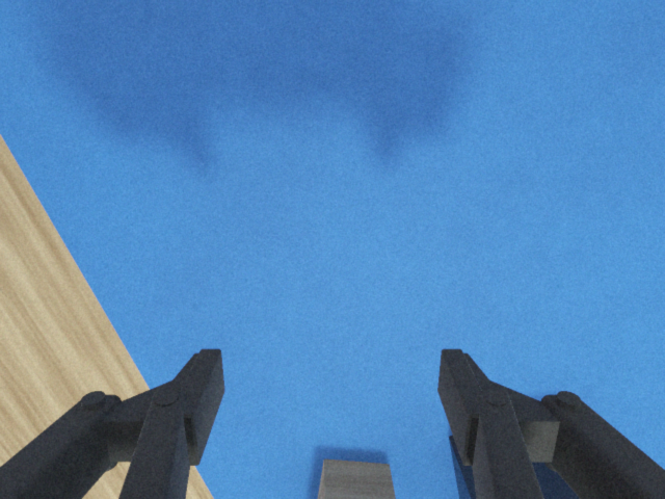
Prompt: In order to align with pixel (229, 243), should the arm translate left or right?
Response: Left.

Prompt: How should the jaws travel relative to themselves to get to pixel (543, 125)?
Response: 0.083 m right, 0.054 m up, 0.085 m forward.

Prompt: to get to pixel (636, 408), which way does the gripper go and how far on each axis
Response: 0.154 m right, 0.084 m down, 0.090 m forward.

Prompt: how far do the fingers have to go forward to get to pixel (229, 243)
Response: Approximately 0.083 m.

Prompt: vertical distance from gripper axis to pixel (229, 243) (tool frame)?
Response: 0.006 m up.

